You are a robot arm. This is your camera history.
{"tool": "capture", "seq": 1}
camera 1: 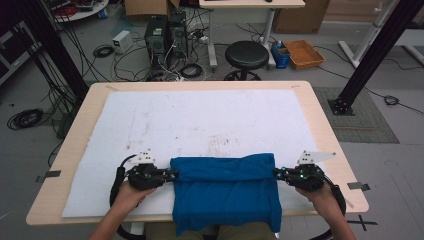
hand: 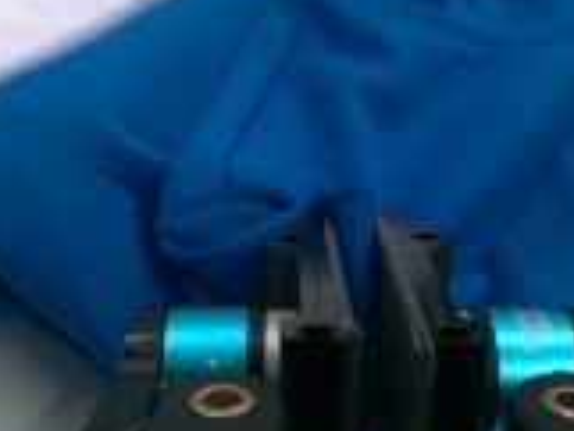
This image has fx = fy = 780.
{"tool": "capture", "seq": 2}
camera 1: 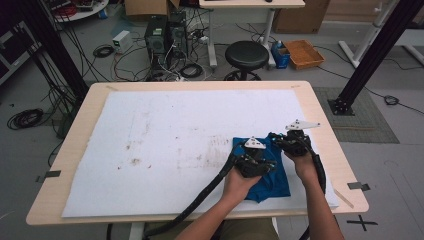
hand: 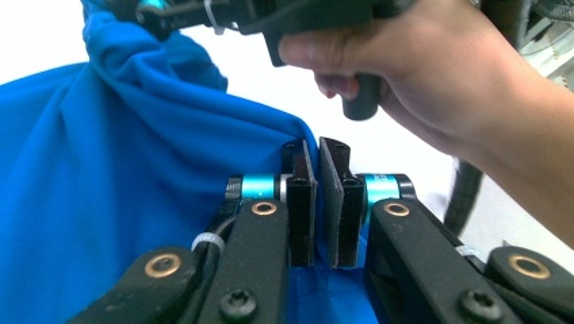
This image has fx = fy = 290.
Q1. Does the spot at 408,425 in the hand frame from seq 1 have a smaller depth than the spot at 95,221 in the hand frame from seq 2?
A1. Yes.

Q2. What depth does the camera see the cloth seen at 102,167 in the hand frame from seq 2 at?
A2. 11.3 cm.

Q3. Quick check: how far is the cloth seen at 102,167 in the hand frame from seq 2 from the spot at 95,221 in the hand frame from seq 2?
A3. 2.1 cm.

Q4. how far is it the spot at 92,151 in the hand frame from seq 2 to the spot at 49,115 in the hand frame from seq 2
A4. 3.4 cm.

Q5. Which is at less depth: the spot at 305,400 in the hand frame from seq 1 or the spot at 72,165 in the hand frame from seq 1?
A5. The spot at 305,400 in the hand frame from seq 1.

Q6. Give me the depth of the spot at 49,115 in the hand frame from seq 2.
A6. 12.6 cm.

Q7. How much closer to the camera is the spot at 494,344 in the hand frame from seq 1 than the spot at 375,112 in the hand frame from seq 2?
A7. 9.5 cm.

